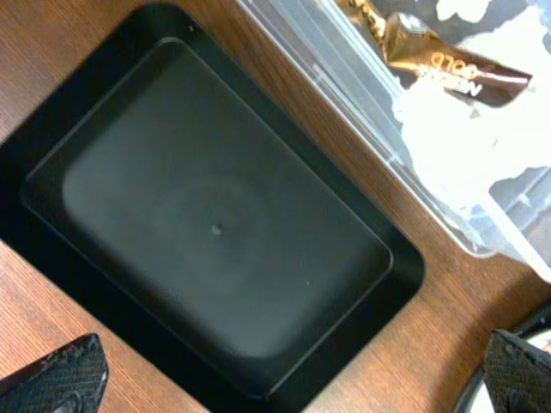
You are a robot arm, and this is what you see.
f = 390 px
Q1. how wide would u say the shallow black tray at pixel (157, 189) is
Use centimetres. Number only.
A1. 19.3

